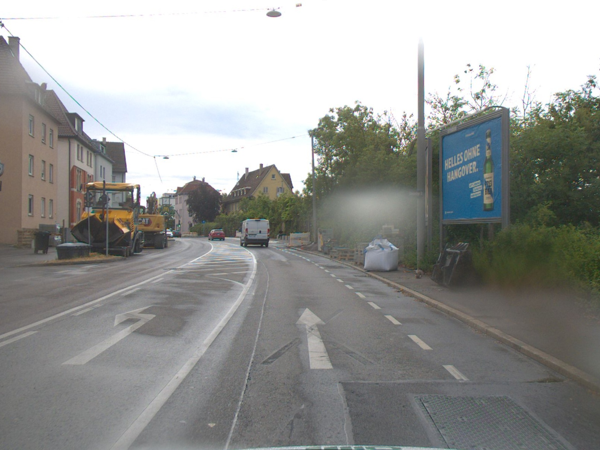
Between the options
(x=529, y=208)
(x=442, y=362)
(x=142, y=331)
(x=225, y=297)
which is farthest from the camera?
(x=529, y=208)

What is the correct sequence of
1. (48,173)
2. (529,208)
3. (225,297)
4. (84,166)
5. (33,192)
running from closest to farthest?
(225,297), (529,208), (33,192), (48,173), (84,166)

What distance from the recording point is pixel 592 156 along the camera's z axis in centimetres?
1752

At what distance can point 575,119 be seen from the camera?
678 inches

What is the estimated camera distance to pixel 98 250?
3026 cm

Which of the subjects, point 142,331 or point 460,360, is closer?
point 460,360

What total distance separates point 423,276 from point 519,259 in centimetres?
488

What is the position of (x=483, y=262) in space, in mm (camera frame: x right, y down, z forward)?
(4713, 909, 15387)

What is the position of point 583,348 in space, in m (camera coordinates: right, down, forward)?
(3.42, 1.42, 7.19)

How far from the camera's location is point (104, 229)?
1270 inches

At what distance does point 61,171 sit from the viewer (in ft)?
195

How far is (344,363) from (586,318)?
473 centimetres

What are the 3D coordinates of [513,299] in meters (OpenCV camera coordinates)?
(4.17, 1.39, 11.72)

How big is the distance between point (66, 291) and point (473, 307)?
9.09 m

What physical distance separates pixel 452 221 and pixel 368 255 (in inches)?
146

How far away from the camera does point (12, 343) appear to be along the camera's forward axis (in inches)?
308

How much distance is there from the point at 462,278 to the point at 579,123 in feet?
23.5

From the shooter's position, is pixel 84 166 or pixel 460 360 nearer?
pixel 460 360

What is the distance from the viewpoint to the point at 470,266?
45.5ft

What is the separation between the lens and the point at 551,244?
13067mm

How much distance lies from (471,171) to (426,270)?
377 centimetres

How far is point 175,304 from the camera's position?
1204 cm
